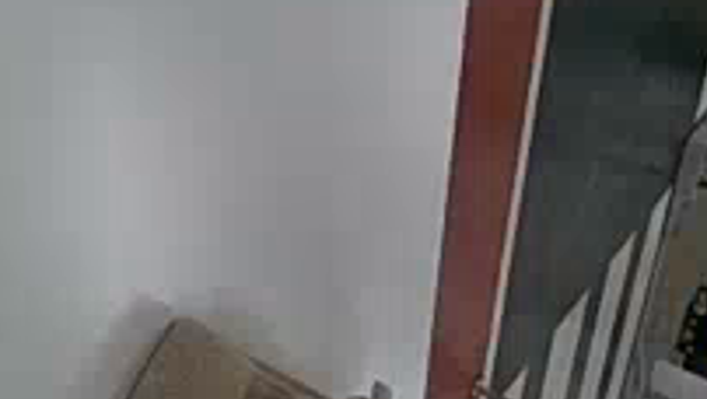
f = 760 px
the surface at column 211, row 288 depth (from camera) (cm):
37
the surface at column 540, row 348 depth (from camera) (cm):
429
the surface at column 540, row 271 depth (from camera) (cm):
385
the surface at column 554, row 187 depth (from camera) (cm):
368
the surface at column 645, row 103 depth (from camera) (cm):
468
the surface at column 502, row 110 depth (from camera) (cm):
294
